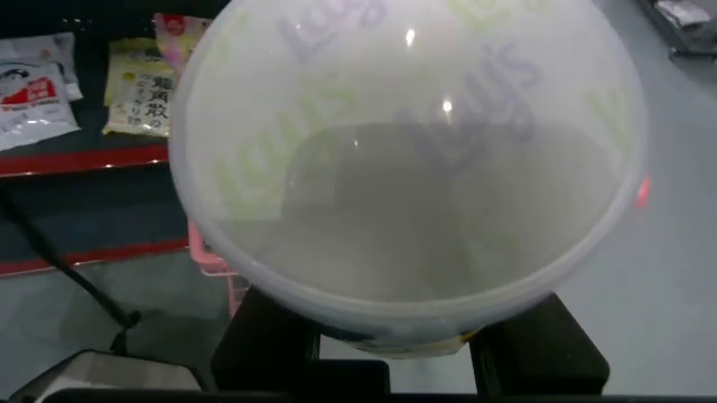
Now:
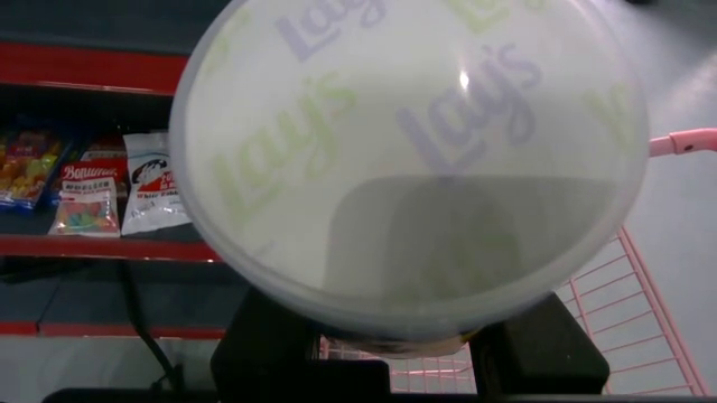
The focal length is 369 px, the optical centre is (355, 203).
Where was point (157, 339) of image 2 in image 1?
[76, 268]
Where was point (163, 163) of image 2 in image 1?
[23, 73]
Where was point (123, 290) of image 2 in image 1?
[19, 226]
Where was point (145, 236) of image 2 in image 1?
[28, 151]
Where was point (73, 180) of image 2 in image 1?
out of view
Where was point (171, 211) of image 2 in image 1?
[49, 122]
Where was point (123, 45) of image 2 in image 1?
out of view
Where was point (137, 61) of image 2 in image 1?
out of view
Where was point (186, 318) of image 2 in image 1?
[99, 240]
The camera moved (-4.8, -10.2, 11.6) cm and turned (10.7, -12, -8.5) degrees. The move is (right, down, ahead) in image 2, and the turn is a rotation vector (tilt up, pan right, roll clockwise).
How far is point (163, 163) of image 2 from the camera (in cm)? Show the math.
Same point in image 1: (23, 73)
Lens distortion: small
Corrected for the turn = (23, 73) rotated by (-10.7, 12, 8.5) degrees = (167, 125)
Parallax in y = 125 - 163 = -38 px
Pixels from centre = 125 - 203 = -78 px
Depth = (focal length × move down - pixels from centre × move ahead) / parallax = (369 × (-10.2) - (-78) × 11.6) / (-38) = (-3763.8 - (-904.8)) / (-38) = -2859 / (-38) = 75.2 cm
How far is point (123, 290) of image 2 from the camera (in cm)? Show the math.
Same point in image 1: (19, 226)
Lens distortion: small
Corrected for the turn = (19, 226) rotated by (-10.7, 12, 8.5) degrees = (131, 249)
Parallax in y = 249 - 290 = -41 px
Pixels from centre = 249 - 203 = 46 px
Depth = (focal length × move down - pixels from centre × move ahead) / parallax = (369 × (-10.2) - 46 × 11.6) / (-41) = (-3763.8 - 533.6) / (-41) = -4297.4 / (-41) = 104.8 cm
